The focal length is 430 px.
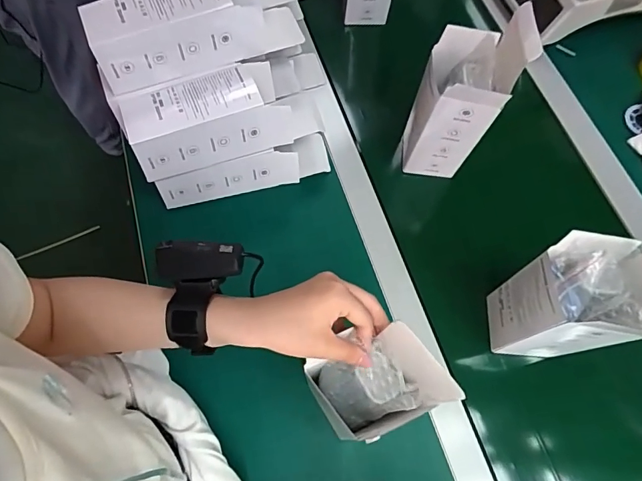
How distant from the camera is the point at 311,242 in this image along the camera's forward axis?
2.046ft

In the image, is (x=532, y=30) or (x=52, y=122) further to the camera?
(x=52, y=122)

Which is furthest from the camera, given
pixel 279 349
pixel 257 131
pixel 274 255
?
pixel 274 255

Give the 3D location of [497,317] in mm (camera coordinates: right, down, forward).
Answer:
(210, 93, 546)

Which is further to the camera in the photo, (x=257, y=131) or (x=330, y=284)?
(x=257, y=131)

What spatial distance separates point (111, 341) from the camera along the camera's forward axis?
0.364m

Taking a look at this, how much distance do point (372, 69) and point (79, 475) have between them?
1.002 meters

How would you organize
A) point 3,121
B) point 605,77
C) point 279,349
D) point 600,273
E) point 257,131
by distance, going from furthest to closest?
point 3,121, point 605,77, point 257,131, point 600,273, point 279,349

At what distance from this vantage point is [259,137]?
1.785ft

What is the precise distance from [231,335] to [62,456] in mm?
141

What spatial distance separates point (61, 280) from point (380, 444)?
411 millimetres

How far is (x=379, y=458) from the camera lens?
53.7 cm

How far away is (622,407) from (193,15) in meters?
0.810

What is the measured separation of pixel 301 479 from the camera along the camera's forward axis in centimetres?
53.7

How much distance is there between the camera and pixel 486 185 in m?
1.122

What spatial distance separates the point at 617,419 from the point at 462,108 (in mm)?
558

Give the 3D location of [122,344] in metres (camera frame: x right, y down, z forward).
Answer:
(-0.175, 0.091, 0.368)

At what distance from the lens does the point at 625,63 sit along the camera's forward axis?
717 millimetres

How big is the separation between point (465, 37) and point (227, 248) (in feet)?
1.206

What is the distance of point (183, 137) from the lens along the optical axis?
1.623ft

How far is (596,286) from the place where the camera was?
42.7 cm

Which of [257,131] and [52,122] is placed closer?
[257,131]

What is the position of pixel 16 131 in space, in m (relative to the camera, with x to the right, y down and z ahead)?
(-1.258, -0.450, 1.686)
